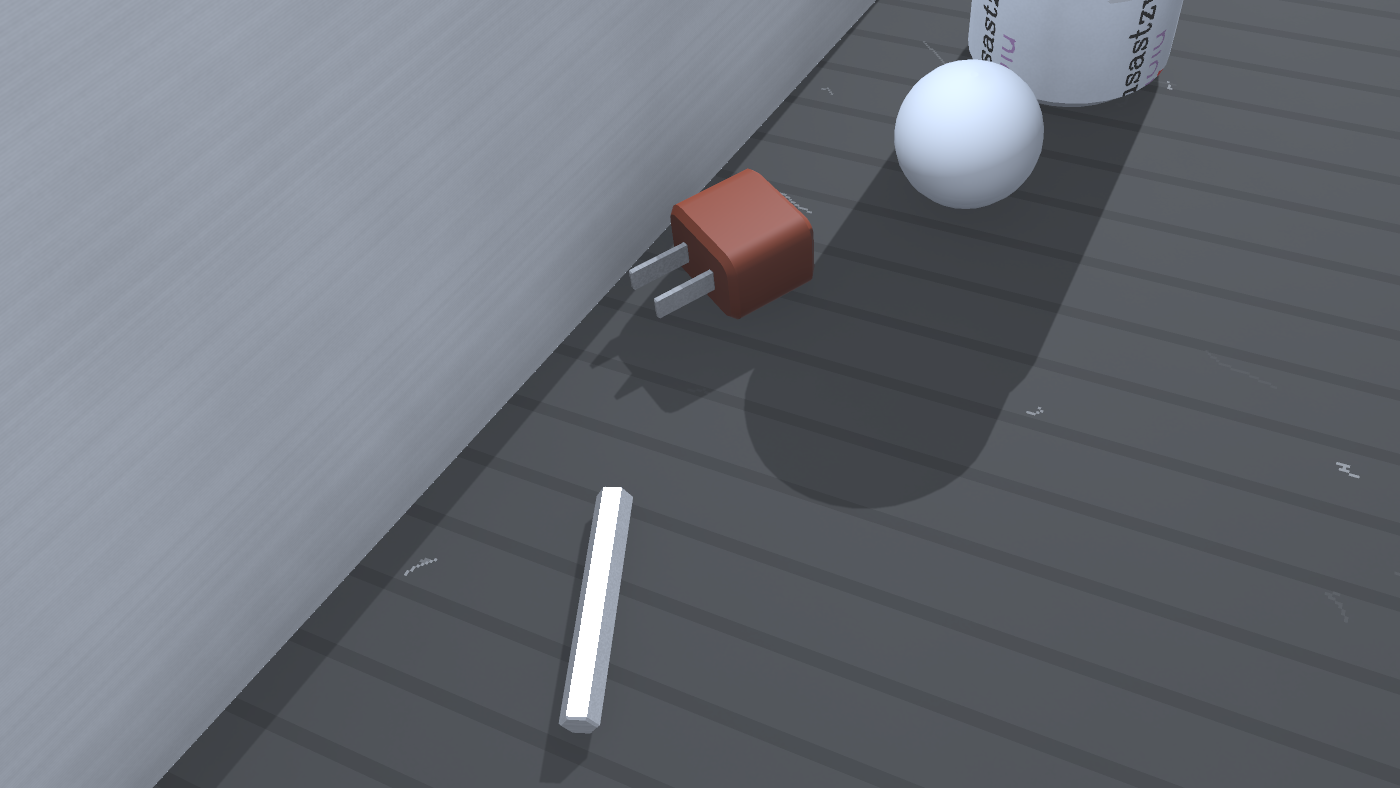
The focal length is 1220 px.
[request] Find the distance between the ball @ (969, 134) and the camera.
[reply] 31.4 cm.
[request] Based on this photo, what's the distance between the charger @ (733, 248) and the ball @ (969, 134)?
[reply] 6.8 cm.
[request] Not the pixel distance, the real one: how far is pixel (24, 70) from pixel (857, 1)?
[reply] 28.1 cm.
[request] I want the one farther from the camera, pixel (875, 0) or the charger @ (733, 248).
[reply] Pixel (875, 0).
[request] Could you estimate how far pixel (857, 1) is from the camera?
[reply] 39.7 cm.
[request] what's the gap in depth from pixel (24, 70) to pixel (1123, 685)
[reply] 7.9 cm.
